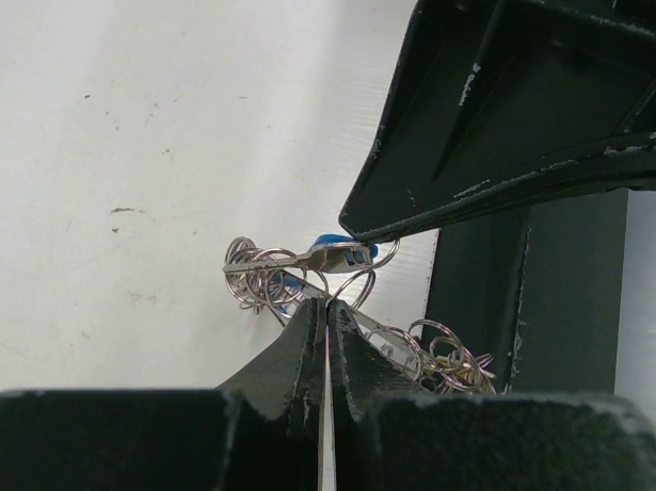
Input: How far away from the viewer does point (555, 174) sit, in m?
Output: Approximately 0.108 metres
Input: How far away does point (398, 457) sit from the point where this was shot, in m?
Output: Approximately 0.031 metres
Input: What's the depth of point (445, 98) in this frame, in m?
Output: Approximately 0.127 metres
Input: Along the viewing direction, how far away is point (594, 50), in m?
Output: Approximately 0.100 metres
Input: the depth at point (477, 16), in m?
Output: Approximately 0.120 metres
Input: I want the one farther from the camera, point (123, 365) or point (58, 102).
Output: Point (58, 102)
